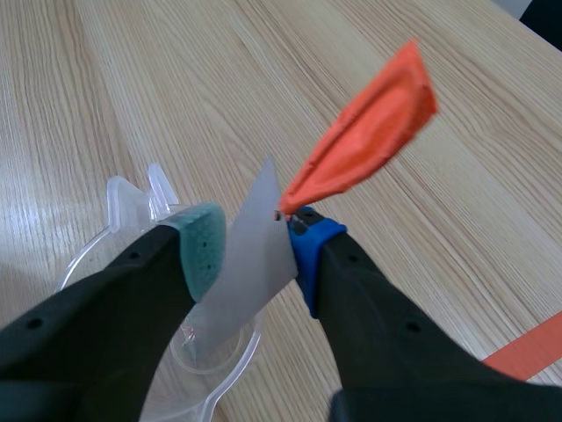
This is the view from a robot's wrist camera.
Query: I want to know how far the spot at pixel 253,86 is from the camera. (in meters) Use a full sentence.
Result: Looking through the camera, the spot at pixel 253,86 is about 0.323 m away.
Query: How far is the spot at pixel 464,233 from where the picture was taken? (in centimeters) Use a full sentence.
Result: The camera is separated from the spot at pixel 464,233 by 24.6 cm.
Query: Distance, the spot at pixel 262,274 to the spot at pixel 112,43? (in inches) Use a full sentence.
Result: In the real scene, the spot at pixel 262,274 and the spot at pixel 112,43 are separated by 14.1 in, point to point.
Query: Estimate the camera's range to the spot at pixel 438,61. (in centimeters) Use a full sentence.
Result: The camera is separated from the spot at pixel 438,61 by 32.7 cm.
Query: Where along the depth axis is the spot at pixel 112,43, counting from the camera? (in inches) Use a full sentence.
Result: Looking through the camera, the spot at pixel 112,43 is about 14.2 in away.
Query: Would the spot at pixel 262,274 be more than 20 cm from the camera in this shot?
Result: no
